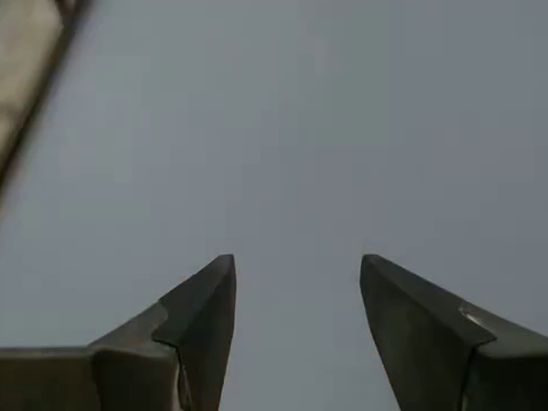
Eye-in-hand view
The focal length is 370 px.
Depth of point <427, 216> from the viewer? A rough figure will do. The distance from the camera to point <427, 216> is 22 cm.
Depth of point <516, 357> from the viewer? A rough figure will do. The distance from the camera to point <516, 357> is 5 cm.
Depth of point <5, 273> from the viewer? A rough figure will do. The distance from the camera to point <5, 273> is 30 cm.
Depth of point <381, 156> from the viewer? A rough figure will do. The distance from the camera to point <381, 156> is 25 cm.
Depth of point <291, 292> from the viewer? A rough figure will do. The distance from the camera to point <291, 292> is 22 cm.
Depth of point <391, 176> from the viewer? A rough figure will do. The distance from the camera to point <391, 176> is 24 cm.
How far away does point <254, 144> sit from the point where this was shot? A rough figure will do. In this image, the depth of point <254, 144> is roughly 28 cm.
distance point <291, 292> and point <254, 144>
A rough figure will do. From point <291, 292> to point <254, 144> it is 12 cm.
